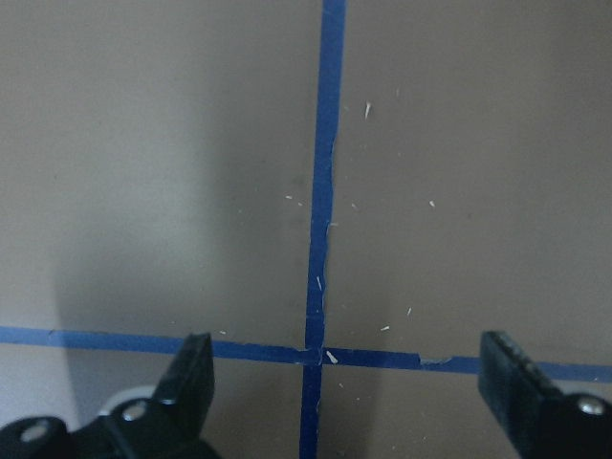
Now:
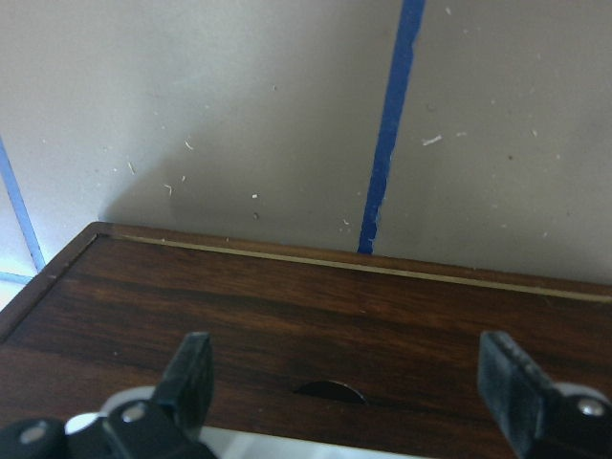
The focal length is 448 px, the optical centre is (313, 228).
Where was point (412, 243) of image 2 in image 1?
out of view
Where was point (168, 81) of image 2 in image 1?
hidden
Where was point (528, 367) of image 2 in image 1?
on the gripper
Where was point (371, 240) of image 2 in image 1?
out of view
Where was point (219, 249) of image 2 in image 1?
out of view
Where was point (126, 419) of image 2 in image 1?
on the gripper
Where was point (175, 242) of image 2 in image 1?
out of view
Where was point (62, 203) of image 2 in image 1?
out of view
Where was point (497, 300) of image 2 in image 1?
out of view
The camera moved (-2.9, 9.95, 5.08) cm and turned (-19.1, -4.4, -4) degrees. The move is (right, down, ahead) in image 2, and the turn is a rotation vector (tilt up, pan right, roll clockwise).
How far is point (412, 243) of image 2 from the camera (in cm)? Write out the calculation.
In image 1: out of view, so can't triangulate
Depth by eye ~ 27.4 cm
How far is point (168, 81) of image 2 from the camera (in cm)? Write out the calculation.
In image 1: hidden, so can't triangulate
Depth by eye ~ 23.9 cm
